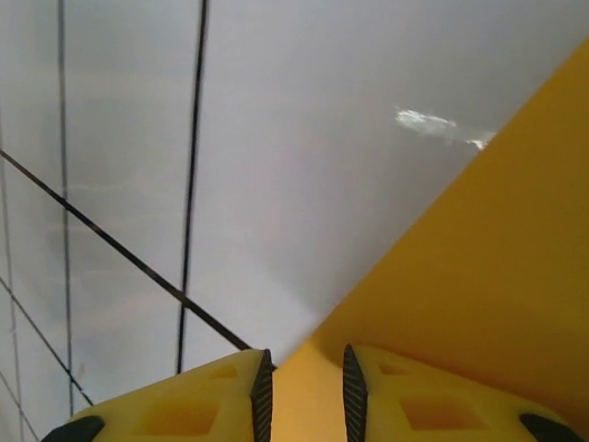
Prompt: So how far away from us is the point at column 356, row 144 in this picture?
Response: about 9.1 cm

Prompt: Is the point at column 420, row 146 more distant from the camera than 20 cm?
Response: no

Prompt: camera to the point at column 434, row 152 distance pls
Response: about 8.0 cm

Prompt: depth from camera for the point at column 214, row 190
Response: about 12.7 cm

Prompt: Not the pixel distance, the real one: how far is the point at column 69, row 191 from the point at column 392, row 198?
Response: about 17.0 cm

Prompt: Depth estimate for the point at column 329, row 120, please.
Response: about 9.5 cm

Prompt: Can you measure the point at column 329, row 120 to the point at column 214, row 190?
Response: about 4.7 cm

